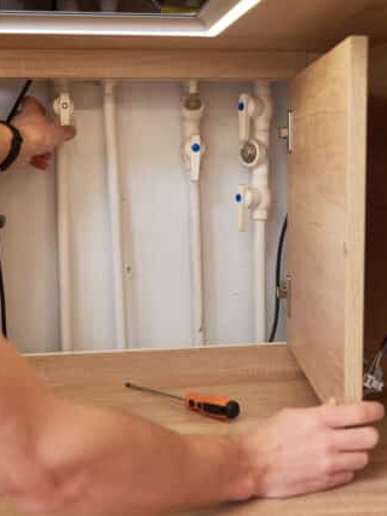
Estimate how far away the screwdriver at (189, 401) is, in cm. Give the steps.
Edge pixels: (126, 387), (240, 410)
Physical span across the view ≈ 19.1 cm
Span in pixels = √((240 - 126)² + (410 - 387)²) = 116 px
Focal length ≈ 710 px
Depth = focal length · physical span / span in pixels = 710 · 19.1 / 116 = 116.9 cm
